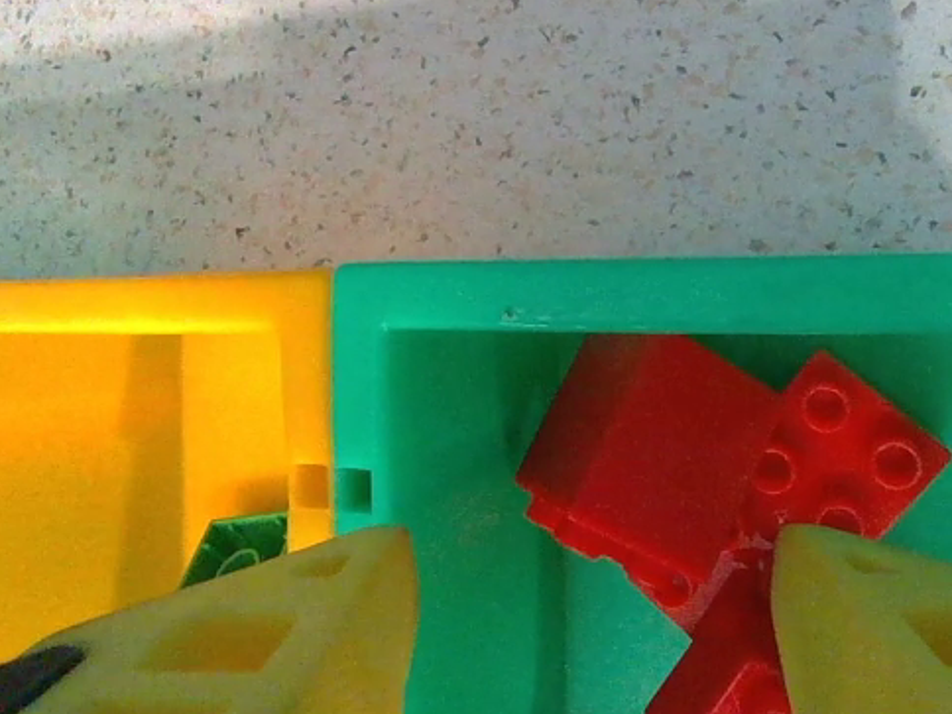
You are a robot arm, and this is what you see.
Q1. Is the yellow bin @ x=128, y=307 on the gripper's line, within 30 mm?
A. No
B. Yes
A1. A

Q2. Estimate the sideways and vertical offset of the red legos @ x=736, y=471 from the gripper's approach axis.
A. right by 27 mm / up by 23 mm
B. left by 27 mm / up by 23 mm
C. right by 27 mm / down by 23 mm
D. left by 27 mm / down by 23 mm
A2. C

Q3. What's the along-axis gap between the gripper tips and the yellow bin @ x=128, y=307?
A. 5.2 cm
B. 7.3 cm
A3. A

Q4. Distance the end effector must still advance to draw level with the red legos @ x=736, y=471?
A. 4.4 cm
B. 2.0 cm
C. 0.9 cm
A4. A

